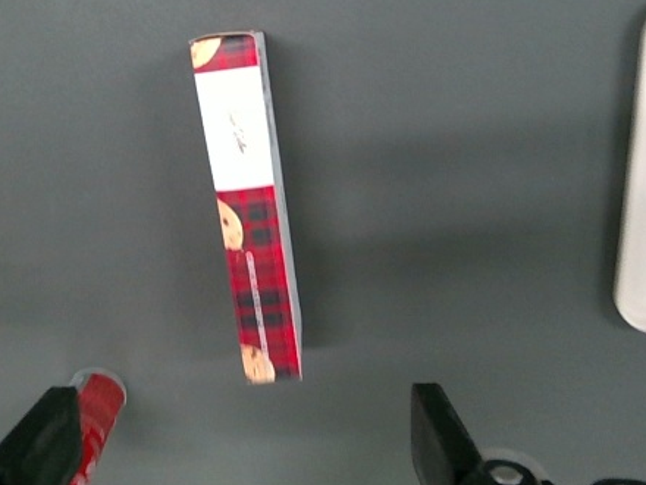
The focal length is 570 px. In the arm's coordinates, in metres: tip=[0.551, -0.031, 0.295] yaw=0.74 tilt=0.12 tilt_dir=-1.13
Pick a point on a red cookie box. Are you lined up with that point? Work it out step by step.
Red cookie box: pixel (248, 213)
Spot straight below the gripper: (272, 200)
Gap right in the picture ≈ -0.015 m
Gap up in the picture ≈ -0.009 m
Picture right, in the arm's axes = (cos(yaw), sin(yaw)) = (cos(0.74), sin(0.74)) = (0.738, 0.674)
Picture up, in the arm's axes = (-sin(yaw), cos(yaw)) = (-0.674, 0.738)
Move = gap right × picture right + gap up × picture up = -0.015 × (0.738, 0.674) + (-0.009) × (-0.674, 0.738) = (-0.005, -0.017) m
New position = tip + move = (0.551, -0.031) + (-0.005, -0.017) = (0.546, -0.048) m
Length of the move = √((-0.005)² + (-0.017)²) = 0.018 m
Lined up (within 0.02 m)? 0.018 < 0.02, so yes
